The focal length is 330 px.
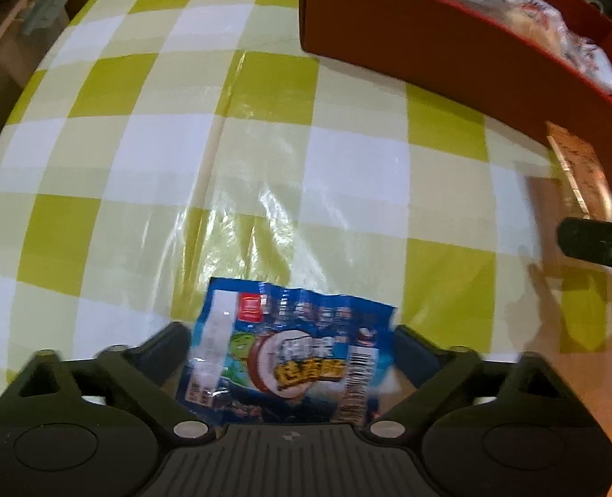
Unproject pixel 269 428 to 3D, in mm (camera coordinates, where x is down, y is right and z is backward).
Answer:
(37, -7, -60)

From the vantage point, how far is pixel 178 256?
15.2 cm

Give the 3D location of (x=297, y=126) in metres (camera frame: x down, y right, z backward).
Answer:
(-0.067, -0.004, -0.173)

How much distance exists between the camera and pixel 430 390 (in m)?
0.075

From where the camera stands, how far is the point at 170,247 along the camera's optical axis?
15.3cm

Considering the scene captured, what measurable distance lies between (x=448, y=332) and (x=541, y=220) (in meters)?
0.097

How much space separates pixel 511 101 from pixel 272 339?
0.615ft

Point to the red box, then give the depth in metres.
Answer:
[425, 42], 0.148 metres

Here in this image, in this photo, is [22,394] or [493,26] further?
[493,26]

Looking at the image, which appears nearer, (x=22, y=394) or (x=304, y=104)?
(x=22, y=394)

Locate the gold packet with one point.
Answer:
(581, 171)

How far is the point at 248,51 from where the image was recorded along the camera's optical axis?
18.6 cm

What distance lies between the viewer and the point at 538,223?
0.168 m

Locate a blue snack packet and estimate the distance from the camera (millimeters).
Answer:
[292,319], 139 millimeters

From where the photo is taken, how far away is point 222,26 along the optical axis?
0.629ft

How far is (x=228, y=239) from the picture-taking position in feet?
0.511

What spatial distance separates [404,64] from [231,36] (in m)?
0.115

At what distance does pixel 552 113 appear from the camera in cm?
14.8

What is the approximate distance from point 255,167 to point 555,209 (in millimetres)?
189

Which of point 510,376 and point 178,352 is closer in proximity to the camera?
point 510,376

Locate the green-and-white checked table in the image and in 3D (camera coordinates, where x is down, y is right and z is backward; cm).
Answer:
(158, 154), at (-5.2, -8.0, -16.5)
